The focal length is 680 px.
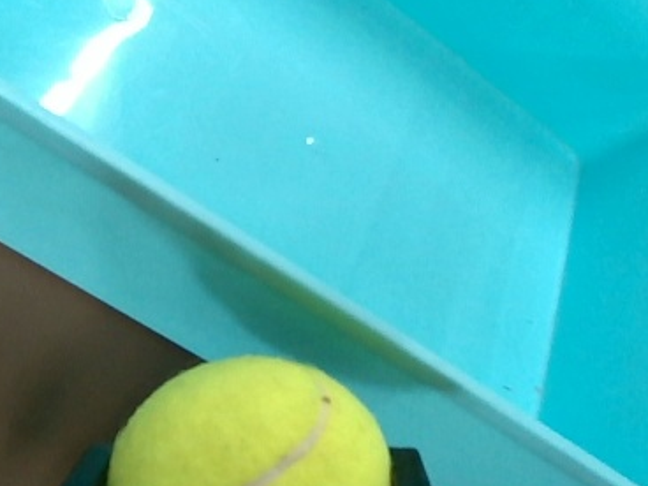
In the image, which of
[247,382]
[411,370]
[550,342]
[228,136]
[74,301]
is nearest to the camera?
[247,382]

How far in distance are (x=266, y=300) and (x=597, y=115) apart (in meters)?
0.27

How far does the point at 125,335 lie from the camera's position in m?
0.23

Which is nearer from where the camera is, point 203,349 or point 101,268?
point 101,268

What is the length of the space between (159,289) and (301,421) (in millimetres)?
80

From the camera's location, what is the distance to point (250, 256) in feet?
0.50

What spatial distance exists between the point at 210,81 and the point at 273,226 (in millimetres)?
68

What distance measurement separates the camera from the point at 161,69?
27.6cm

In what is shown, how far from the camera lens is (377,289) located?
0.954 ft

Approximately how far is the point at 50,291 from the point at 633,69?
294 mm

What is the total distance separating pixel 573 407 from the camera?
30.1cm

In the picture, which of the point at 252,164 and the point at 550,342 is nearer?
the point at 252,164

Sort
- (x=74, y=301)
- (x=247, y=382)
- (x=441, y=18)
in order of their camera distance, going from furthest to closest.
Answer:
(x=441, y=18), (x=74, y=301), (x=247, y=382)

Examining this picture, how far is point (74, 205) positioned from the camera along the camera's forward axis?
170 mm

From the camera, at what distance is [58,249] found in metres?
0.20

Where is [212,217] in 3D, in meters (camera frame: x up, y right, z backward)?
(0.006, -0.025, -0.149)

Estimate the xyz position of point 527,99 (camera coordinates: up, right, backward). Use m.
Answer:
(0.080, 0.112, -0.379)

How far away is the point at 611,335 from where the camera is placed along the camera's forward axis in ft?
1.00

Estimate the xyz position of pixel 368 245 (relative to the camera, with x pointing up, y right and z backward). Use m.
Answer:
(-0.001, 0.019, -0.297)

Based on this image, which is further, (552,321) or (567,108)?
(567,108)

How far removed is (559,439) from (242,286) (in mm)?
91

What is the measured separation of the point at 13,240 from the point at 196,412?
11.2cm

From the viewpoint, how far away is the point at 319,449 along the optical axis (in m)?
0.13
